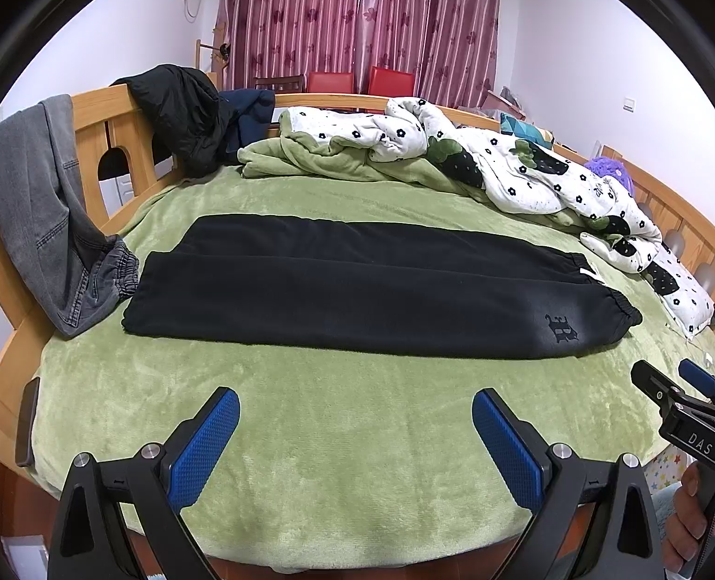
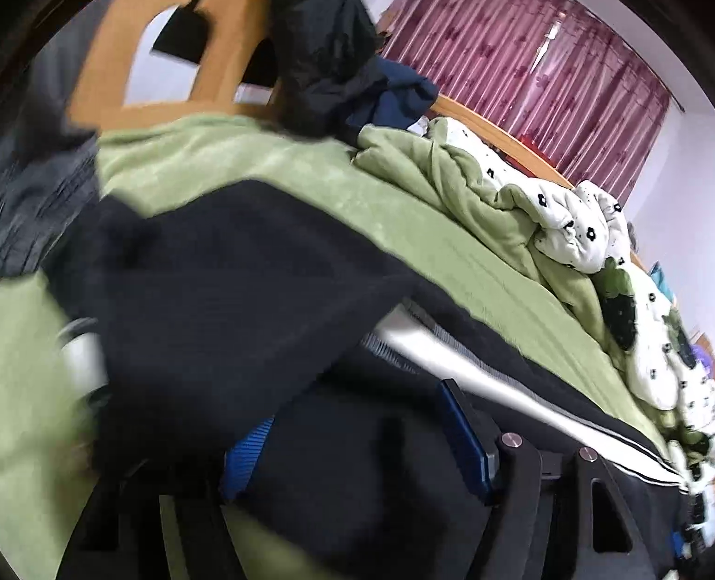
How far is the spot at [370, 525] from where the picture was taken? 95 mm
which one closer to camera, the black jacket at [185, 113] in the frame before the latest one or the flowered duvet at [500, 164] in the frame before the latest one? the black jacket
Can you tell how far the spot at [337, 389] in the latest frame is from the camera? 146 mm
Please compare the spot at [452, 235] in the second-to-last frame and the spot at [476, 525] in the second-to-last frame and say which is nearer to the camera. the spot at [476, 525] in the second-to-last frame
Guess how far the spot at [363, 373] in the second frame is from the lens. 146 mm
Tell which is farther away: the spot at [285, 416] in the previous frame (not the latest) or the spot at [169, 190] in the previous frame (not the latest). the spot at [169, 190] in the previous frame (not the latest)
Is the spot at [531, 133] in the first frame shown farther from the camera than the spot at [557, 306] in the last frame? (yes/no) yes
